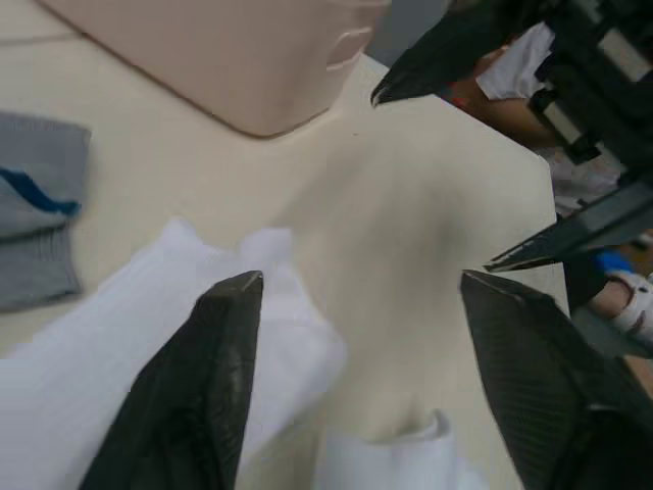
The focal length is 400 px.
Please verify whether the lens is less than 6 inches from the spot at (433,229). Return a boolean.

false

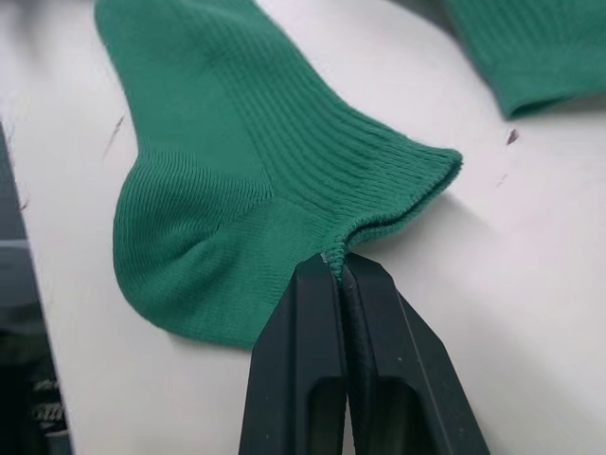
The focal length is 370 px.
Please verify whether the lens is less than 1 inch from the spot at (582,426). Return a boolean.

false

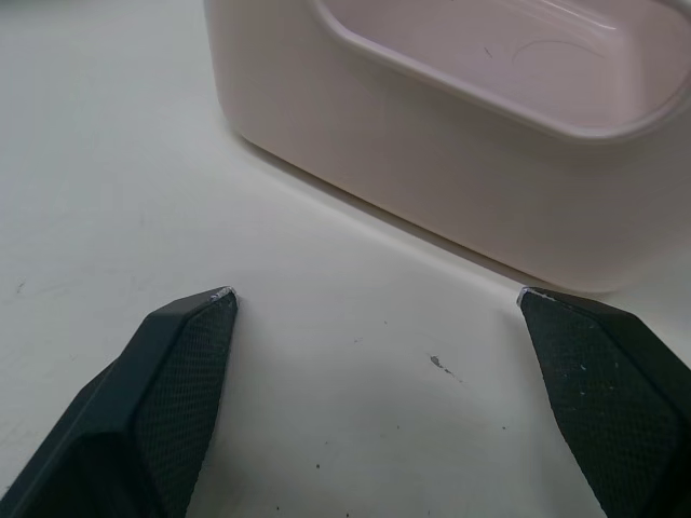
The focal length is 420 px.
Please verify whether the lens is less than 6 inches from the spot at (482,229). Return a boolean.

true

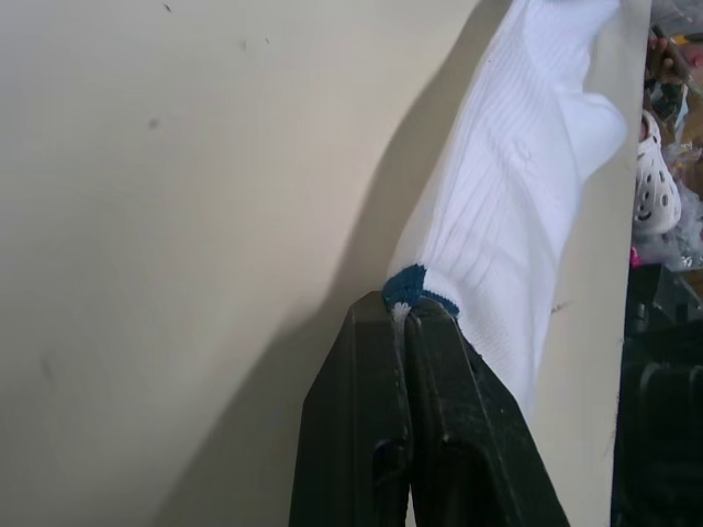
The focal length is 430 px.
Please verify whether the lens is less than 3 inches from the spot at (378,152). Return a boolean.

false

